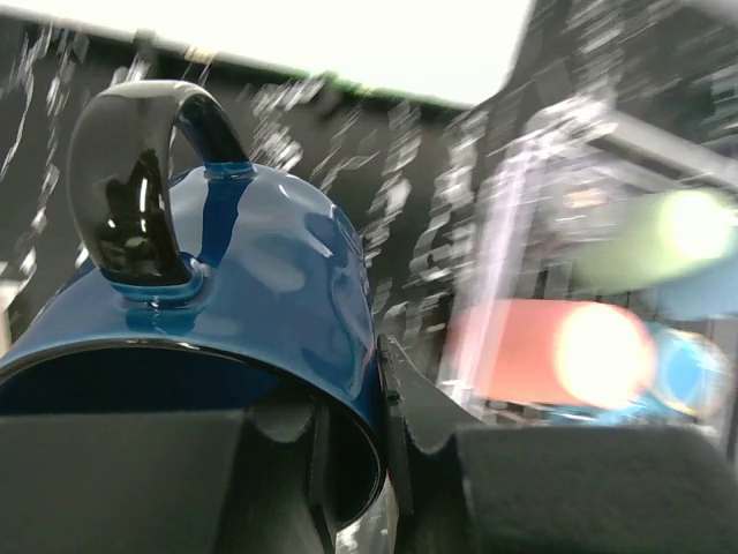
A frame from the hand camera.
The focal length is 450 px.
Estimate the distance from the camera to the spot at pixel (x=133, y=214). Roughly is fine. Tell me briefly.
Around 0.07m.
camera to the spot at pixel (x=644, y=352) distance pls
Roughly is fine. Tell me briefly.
Somewhere near 0.26m.
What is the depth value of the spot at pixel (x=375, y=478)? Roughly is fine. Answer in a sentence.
The depth is 0.11m.
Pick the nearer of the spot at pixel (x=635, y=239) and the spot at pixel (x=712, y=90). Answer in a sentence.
The spot at pixel (x=635, y=239) sits closer.
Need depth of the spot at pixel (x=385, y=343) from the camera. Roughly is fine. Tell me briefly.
Looks like 0.13m.
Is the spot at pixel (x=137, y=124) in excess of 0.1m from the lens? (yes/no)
No
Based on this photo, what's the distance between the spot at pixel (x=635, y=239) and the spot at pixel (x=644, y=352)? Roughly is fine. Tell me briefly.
Around 0.11m, point to point.
